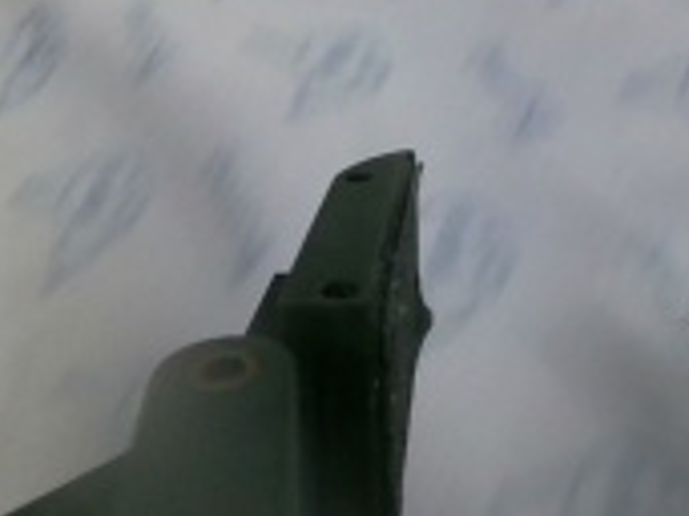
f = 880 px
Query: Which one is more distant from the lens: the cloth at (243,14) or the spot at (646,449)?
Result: The cloth at (243,14) is the farther one.
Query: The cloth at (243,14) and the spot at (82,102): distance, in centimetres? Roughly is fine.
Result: Somewhere around 4 centimetres.
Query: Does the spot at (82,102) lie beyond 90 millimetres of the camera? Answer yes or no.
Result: Yes.
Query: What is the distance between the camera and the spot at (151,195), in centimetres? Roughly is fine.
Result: Close to 19 centimetres.
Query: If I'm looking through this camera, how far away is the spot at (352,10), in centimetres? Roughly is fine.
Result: The spot at (352,10) sits about 20 centimetres away.
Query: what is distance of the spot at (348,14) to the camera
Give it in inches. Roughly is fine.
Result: Depth: 8 inches.
